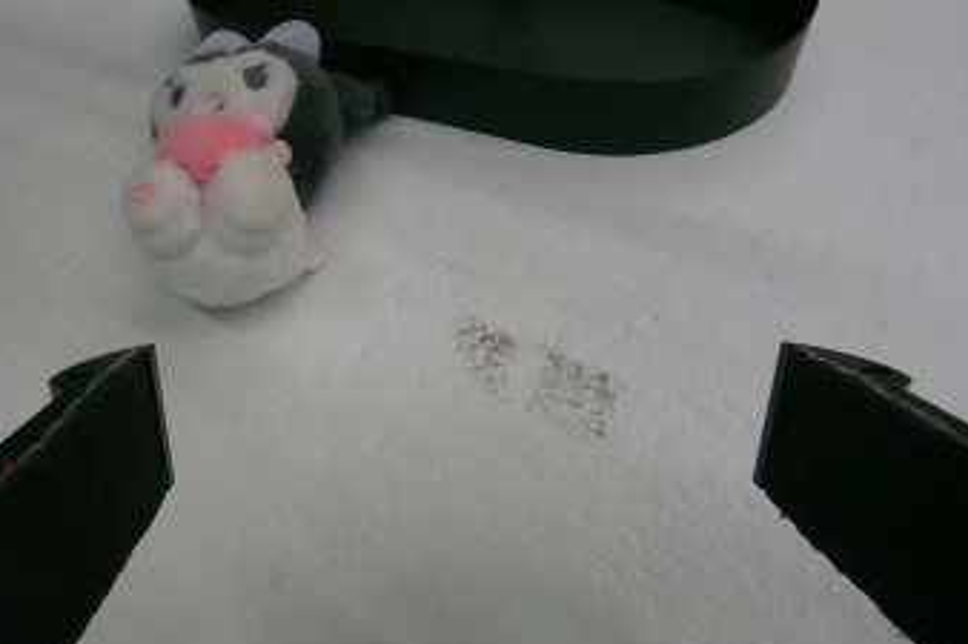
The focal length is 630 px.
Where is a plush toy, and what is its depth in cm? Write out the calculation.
Location: (253, 113)
Edges: (152, 121), (316, 191)
Span in pixels = sqrt((316 - 152)**2 + (191 - 121)**2) = 178 px
Real span ~ 5.7 cm
Distance = focal length * real span / span in pixels = 630 * 5.7 / 178 = 20.2 cm
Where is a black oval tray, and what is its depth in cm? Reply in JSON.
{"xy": [651, 84], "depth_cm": 21.1}
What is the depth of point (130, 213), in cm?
16.8
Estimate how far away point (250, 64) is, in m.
0.20
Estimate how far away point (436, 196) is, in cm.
23.1
